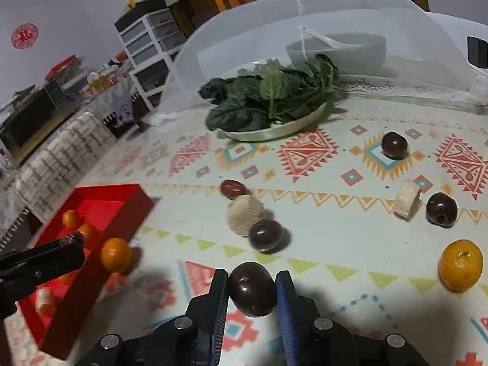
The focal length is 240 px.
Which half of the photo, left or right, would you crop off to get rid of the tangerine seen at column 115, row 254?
left

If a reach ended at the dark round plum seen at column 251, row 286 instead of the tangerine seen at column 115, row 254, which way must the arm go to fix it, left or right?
left

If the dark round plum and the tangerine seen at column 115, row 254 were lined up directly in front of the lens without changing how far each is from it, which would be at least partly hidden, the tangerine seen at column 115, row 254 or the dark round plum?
the tangerine

